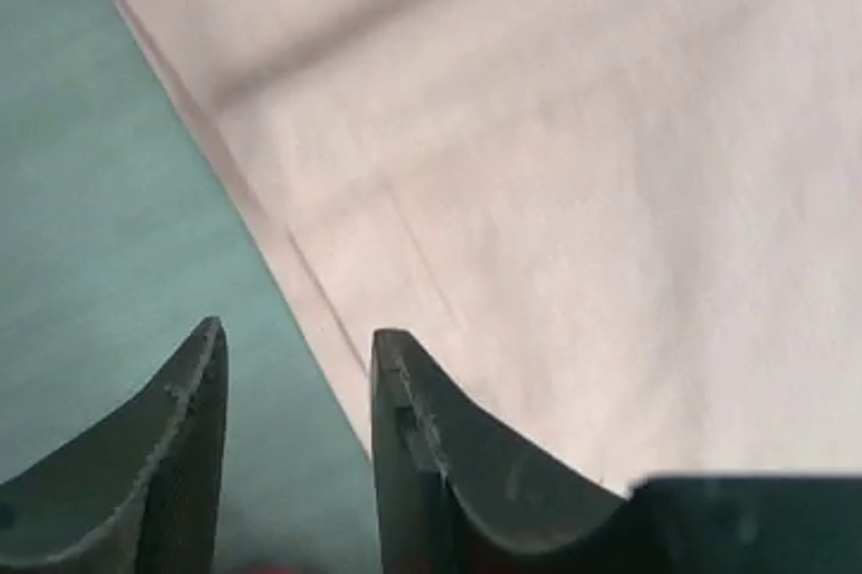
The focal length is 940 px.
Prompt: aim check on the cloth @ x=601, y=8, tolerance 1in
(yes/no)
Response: no

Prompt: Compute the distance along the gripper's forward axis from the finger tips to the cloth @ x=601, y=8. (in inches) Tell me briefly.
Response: It's 3.7in.

